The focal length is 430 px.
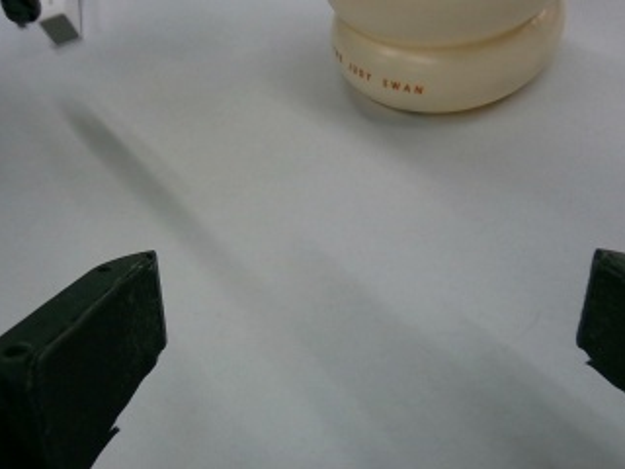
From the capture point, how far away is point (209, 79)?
9.48 inches

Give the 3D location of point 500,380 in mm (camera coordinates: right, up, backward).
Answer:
(55, -43, -122)

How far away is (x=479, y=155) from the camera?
0.171 metres

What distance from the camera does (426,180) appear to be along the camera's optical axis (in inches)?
6.64

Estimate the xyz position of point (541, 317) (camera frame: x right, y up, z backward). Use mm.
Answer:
(72, -26, -129)

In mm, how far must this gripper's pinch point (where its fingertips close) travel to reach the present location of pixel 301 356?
47

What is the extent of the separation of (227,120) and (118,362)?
16.4 cm

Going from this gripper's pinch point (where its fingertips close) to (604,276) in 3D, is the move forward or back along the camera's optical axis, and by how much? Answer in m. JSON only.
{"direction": "back", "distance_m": 0.036}

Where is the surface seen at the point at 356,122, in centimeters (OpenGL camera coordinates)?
(2.1, 5.2, -19.7)

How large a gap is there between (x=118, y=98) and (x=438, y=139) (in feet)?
0.603

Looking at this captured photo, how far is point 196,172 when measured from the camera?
20.0 cm

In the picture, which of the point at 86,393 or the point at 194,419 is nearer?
the point at 86,393

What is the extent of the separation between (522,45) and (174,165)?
15.9 cm

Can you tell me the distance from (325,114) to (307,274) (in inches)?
3.44

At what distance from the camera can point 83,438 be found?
0.065 metres

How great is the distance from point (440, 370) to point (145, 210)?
141mm

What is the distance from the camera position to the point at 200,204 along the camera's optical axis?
188 millimetres

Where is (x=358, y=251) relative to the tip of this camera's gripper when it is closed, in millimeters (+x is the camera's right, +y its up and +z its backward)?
(3, 0, -45)

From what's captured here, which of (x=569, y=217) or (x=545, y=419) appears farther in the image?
(x=569, y=217)

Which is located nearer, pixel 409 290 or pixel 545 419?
pixel 545 419

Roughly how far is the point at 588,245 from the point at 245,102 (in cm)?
16.9

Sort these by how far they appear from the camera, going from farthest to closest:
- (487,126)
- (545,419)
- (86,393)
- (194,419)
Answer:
(487,126)
(194,419)
(545,419)
(86,393)

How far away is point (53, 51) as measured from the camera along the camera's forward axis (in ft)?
0.985

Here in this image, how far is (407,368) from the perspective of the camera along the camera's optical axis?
0.425 feet

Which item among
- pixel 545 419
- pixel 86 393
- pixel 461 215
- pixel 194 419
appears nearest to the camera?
pixel 86 393

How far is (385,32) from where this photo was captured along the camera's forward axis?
157 mm

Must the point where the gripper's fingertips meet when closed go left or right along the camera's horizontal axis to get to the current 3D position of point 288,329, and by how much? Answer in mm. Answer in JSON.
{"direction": "left", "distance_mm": 22}
